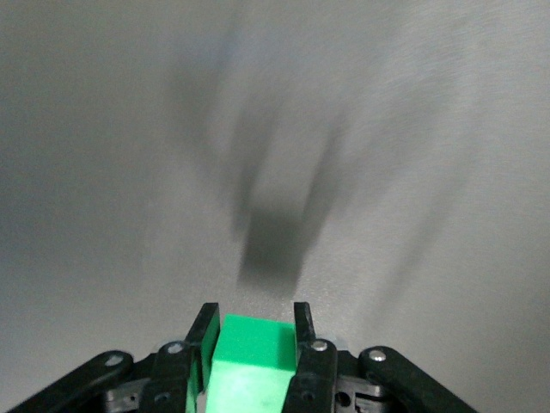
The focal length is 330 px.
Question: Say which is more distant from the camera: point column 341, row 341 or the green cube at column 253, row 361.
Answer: point column 341, row 341

